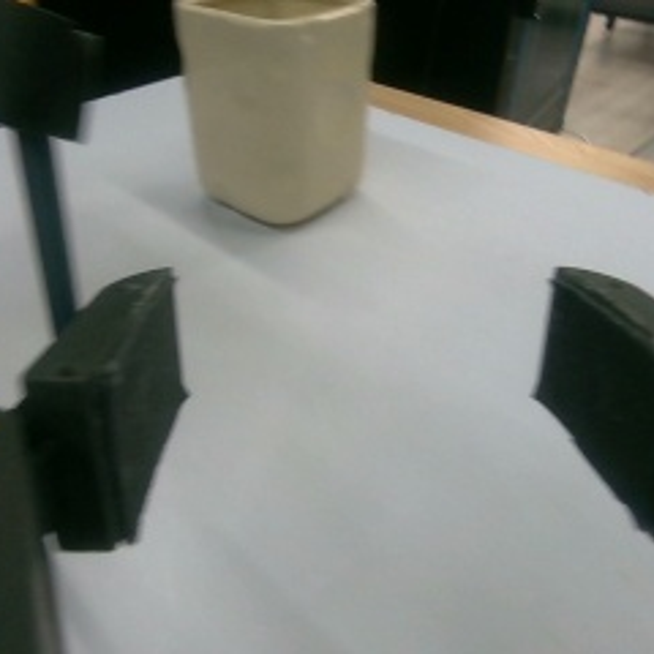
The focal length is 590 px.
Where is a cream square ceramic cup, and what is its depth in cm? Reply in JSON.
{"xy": [276, 53], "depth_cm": 26.8}
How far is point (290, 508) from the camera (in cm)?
19.9
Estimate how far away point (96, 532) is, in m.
0.076
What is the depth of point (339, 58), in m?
0.289
